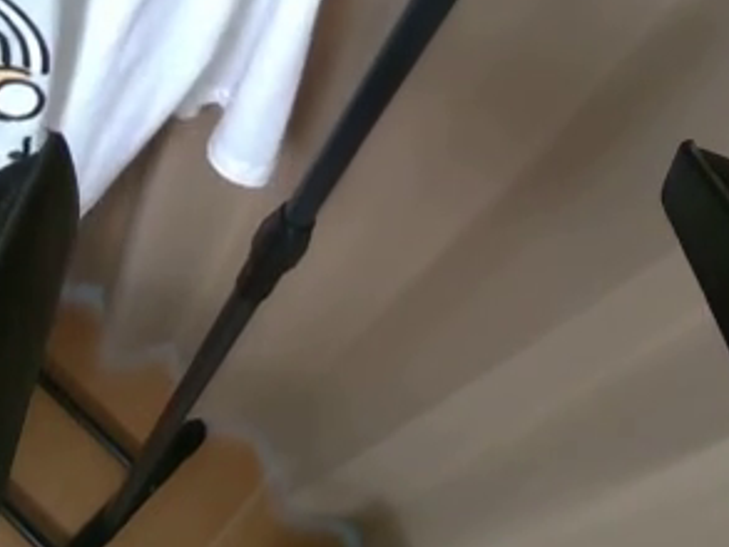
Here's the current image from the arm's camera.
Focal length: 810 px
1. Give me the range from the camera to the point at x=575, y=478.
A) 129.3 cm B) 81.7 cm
B)
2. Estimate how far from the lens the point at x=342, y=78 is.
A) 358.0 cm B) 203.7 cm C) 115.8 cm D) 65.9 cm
D)
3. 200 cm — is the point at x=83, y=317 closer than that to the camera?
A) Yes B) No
A)
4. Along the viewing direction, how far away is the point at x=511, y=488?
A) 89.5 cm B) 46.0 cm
A)
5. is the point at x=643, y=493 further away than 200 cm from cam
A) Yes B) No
B)
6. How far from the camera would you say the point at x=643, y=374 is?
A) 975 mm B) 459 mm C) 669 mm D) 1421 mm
C)
